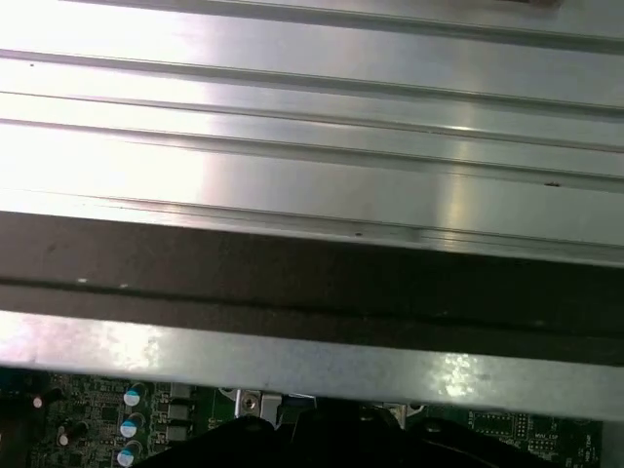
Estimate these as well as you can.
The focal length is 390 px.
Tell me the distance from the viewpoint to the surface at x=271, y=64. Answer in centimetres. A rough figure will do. That's 22 cm.
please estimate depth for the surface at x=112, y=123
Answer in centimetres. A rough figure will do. Depth: 22 cm.
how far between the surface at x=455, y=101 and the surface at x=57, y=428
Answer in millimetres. About 274 mm apart.
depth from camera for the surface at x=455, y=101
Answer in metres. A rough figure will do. 0.22 m from the camera.
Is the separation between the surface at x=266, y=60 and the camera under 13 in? Yes
